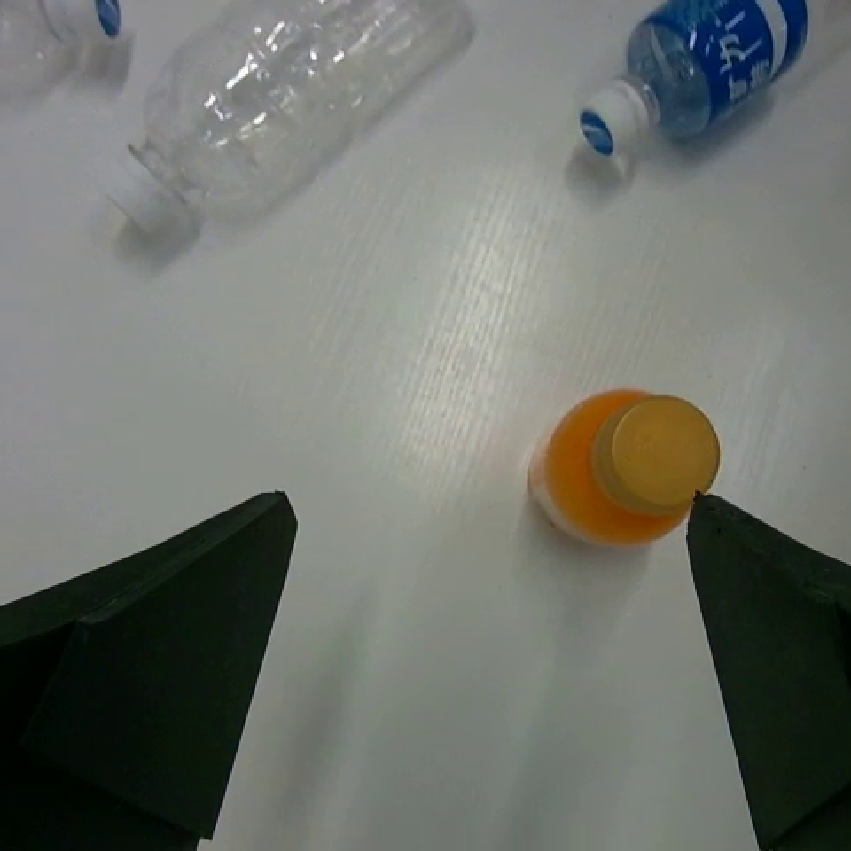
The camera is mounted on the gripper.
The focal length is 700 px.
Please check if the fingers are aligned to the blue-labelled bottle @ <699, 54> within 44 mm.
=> No
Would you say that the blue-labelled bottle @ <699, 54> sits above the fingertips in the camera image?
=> Yes
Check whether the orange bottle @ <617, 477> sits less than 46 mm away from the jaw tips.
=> No
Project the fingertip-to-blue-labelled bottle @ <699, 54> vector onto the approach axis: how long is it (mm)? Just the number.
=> 256
